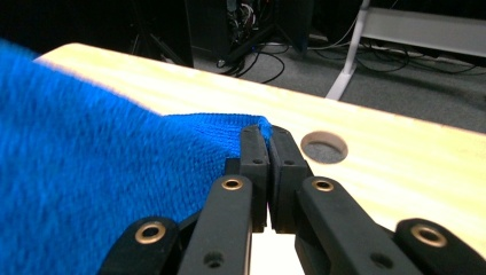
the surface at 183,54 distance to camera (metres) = 1.42
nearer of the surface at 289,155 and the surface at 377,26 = surface at 289,155
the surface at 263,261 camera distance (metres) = 0.19
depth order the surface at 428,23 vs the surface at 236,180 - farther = surface at 428,23
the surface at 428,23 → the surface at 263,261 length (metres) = 1.42
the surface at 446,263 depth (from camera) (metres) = 0.05
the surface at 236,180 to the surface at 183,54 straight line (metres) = 1.48
